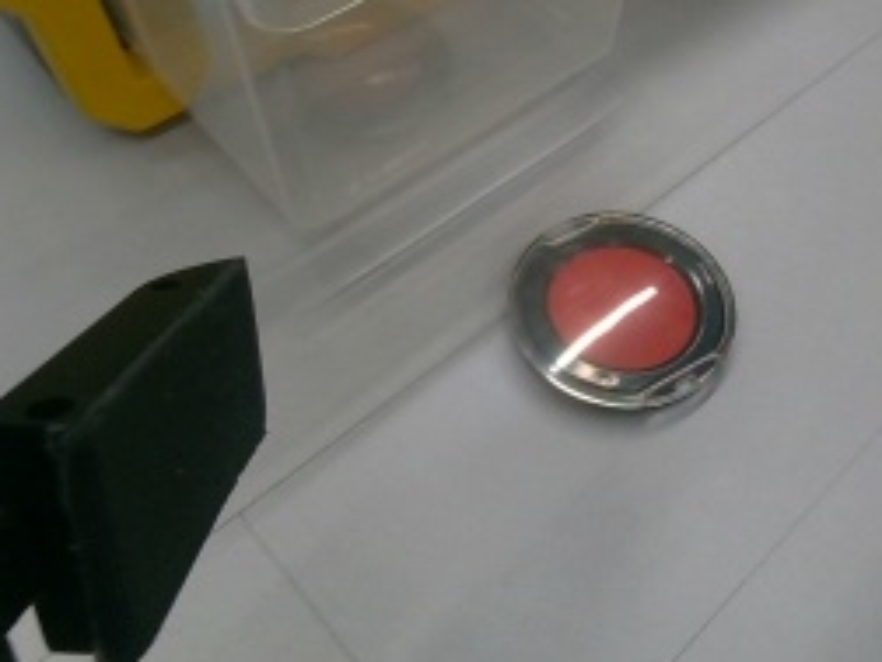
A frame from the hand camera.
Question: How wide must the gripper open to fit around the round red-centred disc seen at (621, 302)?
Answer: 40mm or so.

